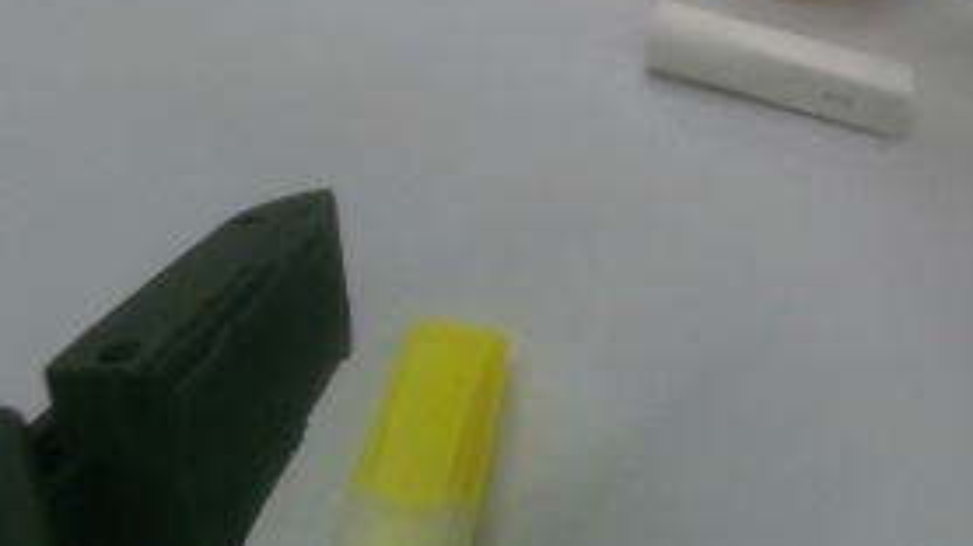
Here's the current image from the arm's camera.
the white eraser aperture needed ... 23 mm
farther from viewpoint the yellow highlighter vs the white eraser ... the white eraser
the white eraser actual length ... 86 mm
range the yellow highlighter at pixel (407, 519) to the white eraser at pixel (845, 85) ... 186 mm
